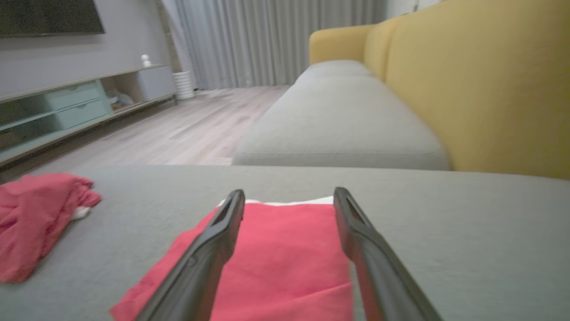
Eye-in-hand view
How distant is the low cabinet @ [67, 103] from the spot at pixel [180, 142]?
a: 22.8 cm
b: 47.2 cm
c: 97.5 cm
c
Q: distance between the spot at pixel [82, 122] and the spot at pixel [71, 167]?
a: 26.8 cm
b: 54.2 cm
b
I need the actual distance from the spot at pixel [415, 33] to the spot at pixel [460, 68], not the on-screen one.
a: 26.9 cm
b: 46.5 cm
b
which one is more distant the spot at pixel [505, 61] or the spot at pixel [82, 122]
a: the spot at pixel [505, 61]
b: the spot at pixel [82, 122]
b
